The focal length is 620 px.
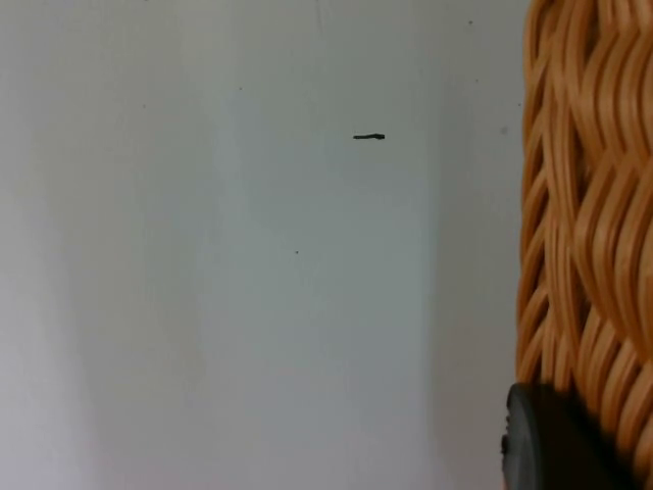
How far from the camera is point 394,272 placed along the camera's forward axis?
28.0cm

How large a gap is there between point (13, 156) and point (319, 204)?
11.3cm

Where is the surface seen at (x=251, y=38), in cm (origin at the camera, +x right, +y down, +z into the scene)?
(-3.0, -8.2, 23.6)

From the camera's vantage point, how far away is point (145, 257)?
236 millimetres

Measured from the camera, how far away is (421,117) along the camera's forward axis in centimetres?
27.0

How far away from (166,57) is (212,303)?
94 millimetres

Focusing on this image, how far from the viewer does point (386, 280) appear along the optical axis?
0.28m

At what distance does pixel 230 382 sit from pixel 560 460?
17.1cm

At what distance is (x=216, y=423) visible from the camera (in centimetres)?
26.3

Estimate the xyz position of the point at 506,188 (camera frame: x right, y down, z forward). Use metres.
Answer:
(0.082, -0.032, 0.294)

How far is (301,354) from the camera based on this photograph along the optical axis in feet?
0.89

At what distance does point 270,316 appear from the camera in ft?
0.86

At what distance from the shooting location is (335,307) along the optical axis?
0.27m

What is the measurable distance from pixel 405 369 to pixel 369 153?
0.10 m

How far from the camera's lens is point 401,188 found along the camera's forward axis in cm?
27.3

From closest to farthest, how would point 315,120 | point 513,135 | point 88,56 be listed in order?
point 88,56 → point 315,120 → point 513,135

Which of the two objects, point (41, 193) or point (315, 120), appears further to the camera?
point (315, 120)

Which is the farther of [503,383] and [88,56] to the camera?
[503,383]

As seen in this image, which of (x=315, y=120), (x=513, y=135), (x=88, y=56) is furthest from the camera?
(x=513, y=135)

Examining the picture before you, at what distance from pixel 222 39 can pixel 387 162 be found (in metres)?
0.08

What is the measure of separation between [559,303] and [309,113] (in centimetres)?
12.7

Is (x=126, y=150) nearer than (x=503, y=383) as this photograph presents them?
Yes

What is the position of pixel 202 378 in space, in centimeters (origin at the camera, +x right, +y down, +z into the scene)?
(-5.2, 5.0, 25.6)
